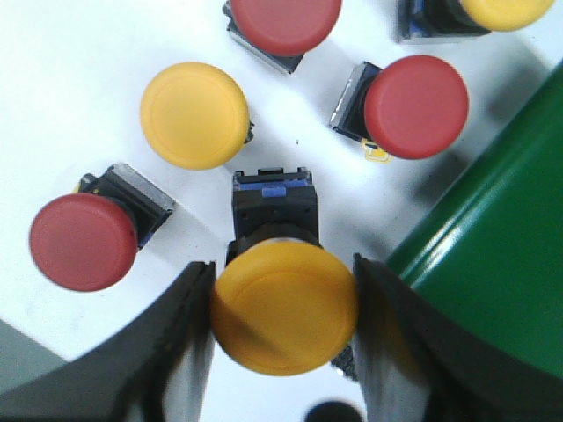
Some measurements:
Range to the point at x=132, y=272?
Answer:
about 24.2 cm
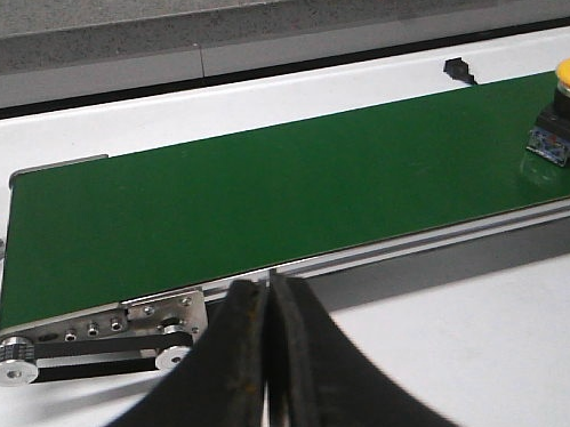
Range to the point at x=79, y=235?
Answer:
about 40.3 cm
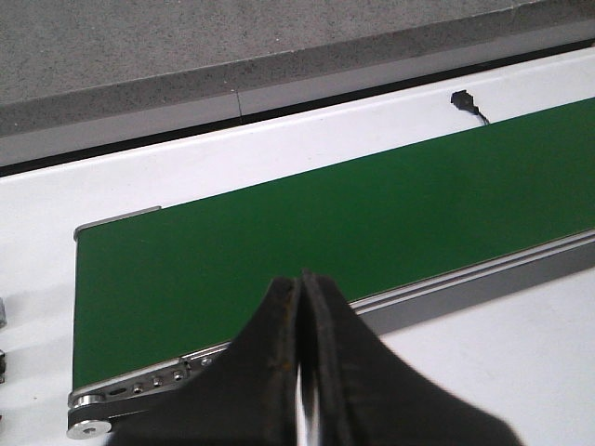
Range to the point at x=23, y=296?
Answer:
about 44.8 cm
